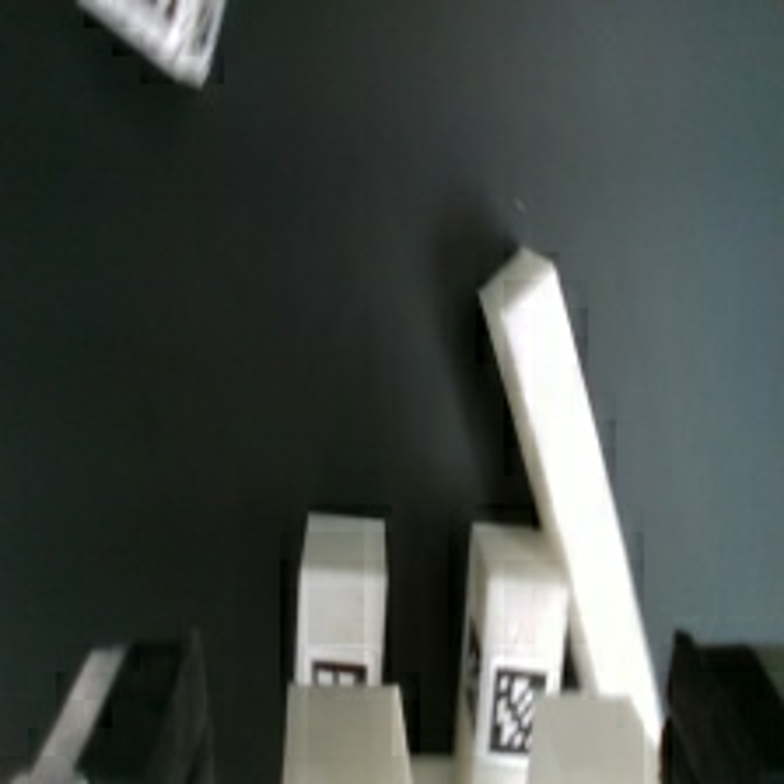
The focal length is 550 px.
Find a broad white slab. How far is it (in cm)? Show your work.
Position in the image: (341, 617)
Edge pixels: (298, 599), (382, 602)
Size in the image = sqrt((382 - 298)^2 + (602 - 599)^2) = 84 px
True size: about 3.0 cm
Distance = focal length * true size / size in the image = 550 * 3.0 / 84 = 19.6 cm
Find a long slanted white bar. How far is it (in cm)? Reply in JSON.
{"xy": [523, 306], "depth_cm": 18.9}
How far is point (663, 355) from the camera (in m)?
0.230
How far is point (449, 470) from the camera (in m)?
0.226
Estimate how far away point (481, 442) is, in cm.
22.6
